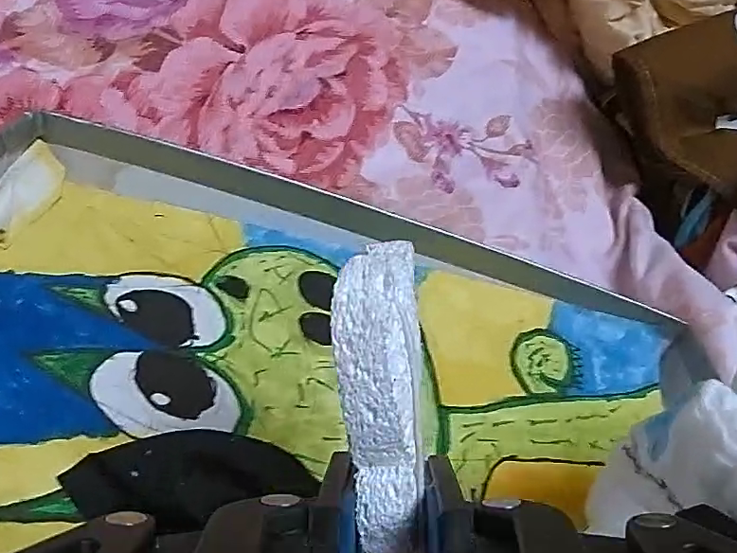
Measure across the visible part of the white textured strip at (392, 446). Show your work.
Real size ~ 1.3 cm
Edges: (348, 451), (422, 444)
Size in pixels = sqrt((422 - 348)**2 + (451 - 444)**2) = 74 px
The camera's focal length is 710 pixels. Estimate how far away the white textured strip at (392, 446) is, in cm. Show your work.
Distance = focal length * real size / size in pixels = 710 * 1.3 / 74 = 12.5 cm
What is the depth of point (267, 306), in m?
0.298
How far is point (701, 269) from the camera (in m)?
0.434
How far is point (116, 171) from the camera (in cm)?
30.8
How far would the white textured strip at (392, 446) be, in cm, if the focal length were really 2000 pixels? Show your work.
Distance = focal length * real size / size in pixels = 2000 * 1.3 / 74 = 35.1 cm
